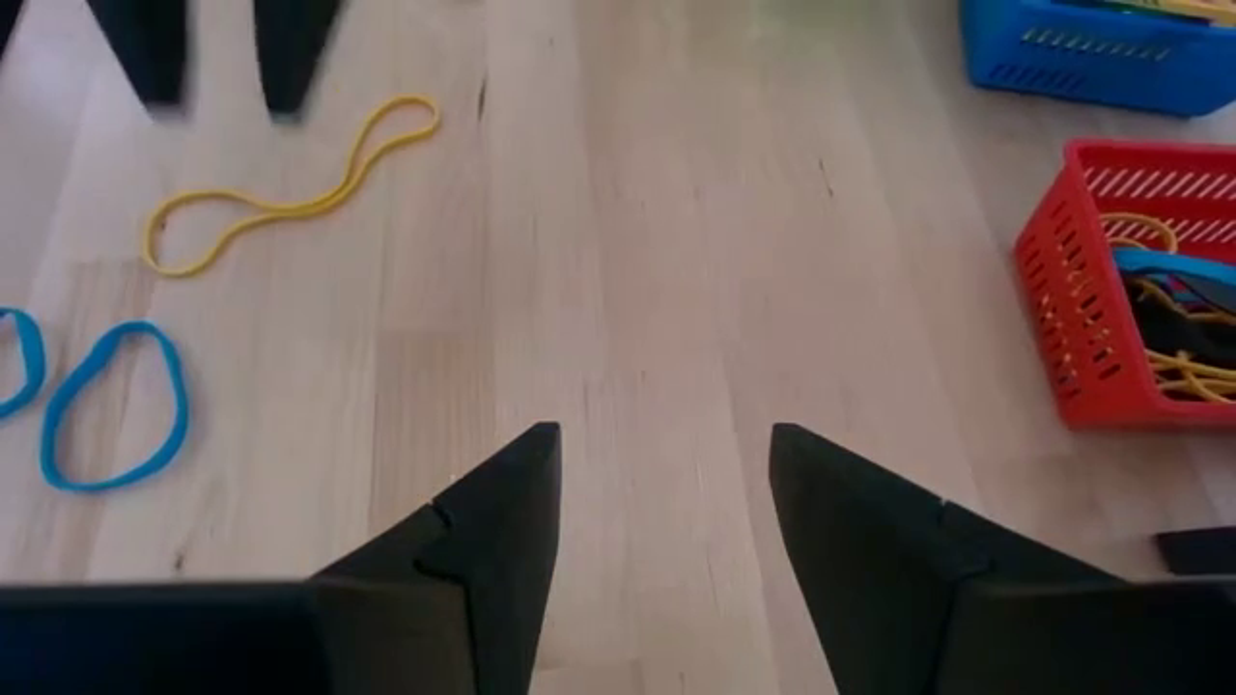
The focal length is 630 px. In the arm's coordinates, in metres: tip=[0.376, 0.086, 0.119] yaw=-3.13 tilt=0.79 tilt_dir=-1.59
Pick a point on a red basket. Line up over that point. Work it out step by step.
Red basket: at (1169, 182)
Going straight down, the gripper lands at: (631, 545)
Offset right in the image ≈ 0.225 m
Offset up in the image ≈ 0.141 m
Image right, in the arm's axes = (cos(yaw), sin(yaw)) = (cos(-3.13), sin(-3.13)) = (-1.000, -0.012)
Image up, in the arm's axes = (-sin(yaw), cos(yaw)) = (0.012, -1.000)
Move = offset right * image right + offset up * image up = 0.225 * (-1.000, -0.012) + 0.141 * (0.012, -1.000) = (-0.223, -0.144) m
Goal = tip + move = (0.376, 0.086) + (-0.223, -0.144) = (0.153, -0.058) m
Length of the move = sqrt((-0.223)^2 + (-0.144)^2) = 0.265 m
Lined up already (within 0.02 m)? 0.265 >= 0.02, so no
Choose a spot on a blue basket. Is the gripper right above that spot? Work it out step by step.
Blue basket: at (1144, 60)
Going straight down, the gripper lands at: (631, 545)
Offset right in the image ≈ 0.248 m
Offset up in the image ≈ 0.221 m
Image right, in the arm's axes = (cos(yaw), sin(yaw)) = (cos(-3.13), sin(-3.13)) = (-1.000, -0.012)
Image up, in the arm's axes = (-sin(yaw), cos(yaw)) = (0.012, -1.000)
Move = offset right * image right + offset up * image up = 0.248 * (-1.000, -0.012) + 0.221 * (0.012, -1.000) = (-0.245, -0.224) m
Goal = tip + move = (0.376, 0.086) + (-0.245, -0.224) = (0.131, -0.138) m
Length of the move = sqrt((-0.245)^2 + (-0.224)^2) = 0.332 m
Lined up (within 0.02 m)? 0.332 >= 0.02, so no
